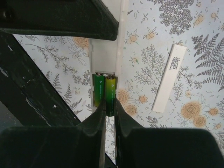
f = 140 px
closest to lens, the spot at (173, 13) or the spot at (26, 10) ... the spot at (26, 10)
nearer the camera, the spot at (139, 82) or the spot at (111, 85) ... the spot at (111, 85)
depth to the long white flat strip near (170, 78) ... 0.291m
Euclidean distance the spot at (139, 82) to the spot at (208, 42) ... 0.159m
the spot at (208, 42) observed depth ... 0.273m
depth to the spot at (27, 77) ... 0.293m
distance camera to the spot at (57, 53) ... 0.276m
